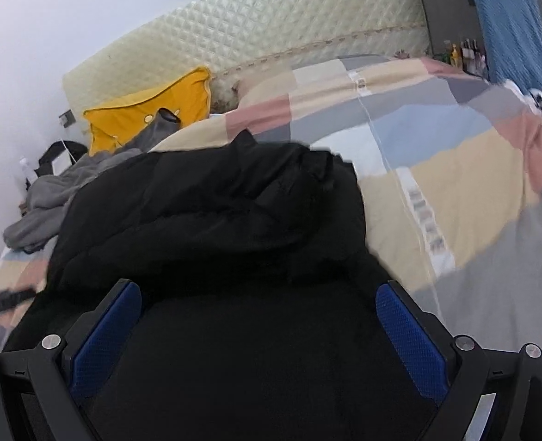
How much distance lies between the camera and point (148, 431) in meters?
0.15

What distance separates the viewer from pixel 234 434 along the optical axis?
0.476 feet

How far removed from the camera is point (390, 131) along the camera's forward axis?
1.648 feet

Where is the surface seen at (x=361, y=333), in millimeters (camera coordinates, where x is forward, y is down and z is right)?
(207, 91, 72)

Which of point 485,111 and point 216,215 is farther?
point 485,111

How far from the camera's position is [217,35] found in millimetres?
947

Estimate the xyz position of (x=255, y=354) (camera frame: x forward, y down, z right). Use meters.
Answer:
(0.202, 0.104, -0.011)

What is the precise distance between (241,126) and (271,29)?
536 mm

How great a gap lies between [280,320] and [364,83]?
699mm

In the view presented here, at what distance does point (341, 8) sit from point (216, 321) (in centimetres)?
114.5

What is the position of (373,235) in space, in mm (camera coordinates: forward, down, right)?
(346, 20, 131)

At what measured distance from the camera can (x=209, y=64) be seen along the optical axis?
3.325 ft

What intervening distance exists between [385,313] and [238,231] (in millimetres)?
181

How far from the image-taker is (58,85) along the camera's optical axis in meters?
1.11

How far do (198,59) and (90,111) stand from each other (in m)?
0.55

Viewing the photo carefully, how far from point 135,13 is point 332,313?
138.4 centimetres

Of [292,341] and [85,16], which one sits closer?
[292,341]

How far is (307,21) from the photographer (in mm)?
899

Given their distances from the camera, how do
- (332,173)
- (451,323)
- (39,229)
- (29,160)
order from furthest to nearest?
(29,160) > (39,229) > (332,173) > (451,323)

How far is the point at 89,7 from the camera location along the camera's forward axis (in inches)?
34.22

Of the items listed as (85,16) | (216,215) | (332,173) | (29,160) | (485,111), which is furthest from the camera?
(29,160)

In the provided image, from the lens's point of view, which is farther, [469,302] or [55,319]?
[55,319]

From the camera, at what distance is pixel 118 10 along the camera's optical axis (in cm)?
90.3
